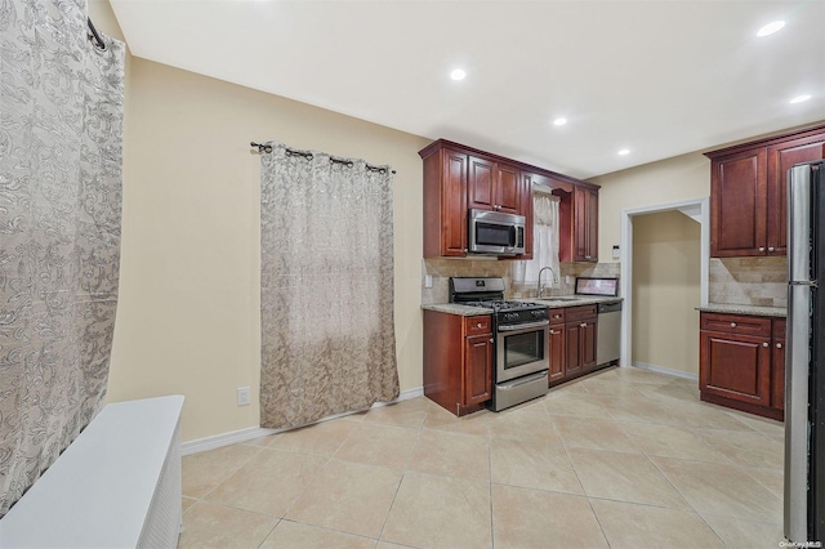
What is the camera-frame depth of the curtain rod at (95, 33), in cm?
127.2
